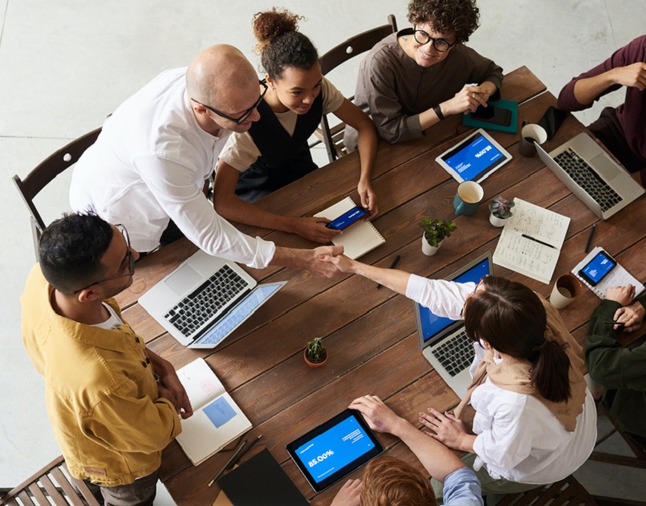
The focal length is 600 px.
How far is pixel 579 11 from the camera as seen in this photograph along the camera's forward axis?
431cm

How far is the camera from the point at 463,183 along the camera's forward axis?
244cm

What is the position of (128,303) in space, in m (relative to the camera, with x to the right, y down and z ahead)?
(-0.73, 0.19, 2.23)

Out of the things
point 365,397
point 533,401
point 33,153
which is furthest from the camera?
point 33,153

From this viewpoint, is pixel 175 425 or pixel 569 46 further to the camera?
pixel 569 46

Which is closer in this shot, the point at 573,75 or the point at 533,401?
the point at 533,401

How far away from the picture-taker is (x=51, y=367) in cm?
166

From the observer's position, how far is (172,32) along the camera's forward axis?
161 inches

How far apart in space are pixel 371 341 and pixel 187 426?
2.33 feet

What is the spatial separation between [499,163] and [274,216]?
1.00 meters

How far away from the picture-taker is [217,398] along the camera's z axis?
2.08 m

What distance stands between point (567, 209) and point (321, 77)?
115 centimetres

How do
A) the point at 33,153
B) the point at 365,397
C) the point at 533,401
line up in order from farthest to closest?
the point at 33,153 → the point at 365,397 → the point at 533,401

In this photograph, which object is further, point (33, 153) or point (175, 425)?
point (33, 153)

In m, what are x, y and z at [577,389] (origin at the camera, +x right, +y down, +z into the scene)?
(0.76, 0.41, 1.80)

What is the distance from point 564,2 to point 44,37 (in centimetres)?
366

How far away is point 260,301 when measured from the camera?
223 centimetres

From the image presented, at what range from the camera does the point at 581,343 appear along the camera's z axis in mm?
2219

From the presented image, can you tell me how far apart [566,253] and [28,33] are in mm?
3701

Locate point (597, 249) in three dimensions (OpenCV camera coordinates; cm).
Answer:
(109, -1, 238)

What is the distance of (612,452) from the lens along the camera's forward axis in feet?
9.69

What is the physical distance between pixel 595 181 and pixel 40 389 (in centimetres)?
283

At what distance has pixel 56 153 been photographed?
239 centimetres
